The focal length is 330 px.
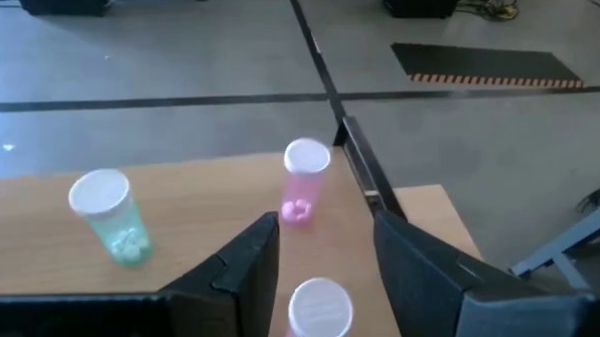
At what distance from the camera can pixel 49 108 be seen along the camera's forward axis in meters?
1.598

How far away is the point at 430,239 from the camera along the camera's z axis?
8.2 cm

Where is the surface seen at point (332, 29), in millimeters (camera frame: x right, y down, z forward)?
(267, -1130, 2641)

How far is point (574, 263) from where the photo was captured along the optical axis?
1184 millimetres

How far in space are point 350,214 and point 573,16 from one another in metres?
4.872

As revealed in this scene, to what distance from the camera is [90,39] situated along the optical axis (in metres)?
2.020

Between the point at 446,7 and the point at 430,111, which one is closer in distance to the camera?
the point at 430,111

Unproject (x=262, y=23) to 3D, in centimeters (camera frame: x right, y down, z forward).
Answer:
(-29.1, -112.2, 251.4)

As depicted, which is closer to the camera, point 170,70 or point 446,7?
point 170,70

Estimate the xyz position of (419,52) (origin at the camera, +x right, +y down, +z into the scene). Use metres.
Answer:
(0.952, -0.924, 2.584)

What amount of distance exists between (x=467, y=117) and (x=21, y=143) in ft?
7.908

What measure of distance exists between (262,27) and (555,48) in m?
2.730

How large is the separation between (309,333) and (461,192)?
67.18 inches

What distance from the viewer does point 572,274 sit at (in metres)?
1.174

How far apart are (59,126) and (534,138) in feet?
8.725

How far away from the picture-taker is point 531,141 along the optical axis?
78.74 inches

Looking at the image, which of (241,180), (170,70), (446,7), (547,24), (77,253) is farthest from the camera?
(547,24)

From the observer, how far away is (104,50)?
1.966 m

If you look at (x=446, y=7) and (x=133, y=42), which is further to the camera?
(x=446, y=7)

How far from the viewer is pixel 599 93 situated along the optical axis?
8.399 feet

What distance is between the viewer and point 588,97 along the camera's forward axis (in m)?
2.497

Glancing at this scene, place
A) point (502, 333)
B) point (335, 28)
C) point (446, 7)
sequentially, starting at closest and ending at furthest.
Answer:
point (502, 333), point (335, 28), point (446, 7)

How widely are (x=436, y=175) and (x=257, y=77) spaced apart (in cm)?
119.2
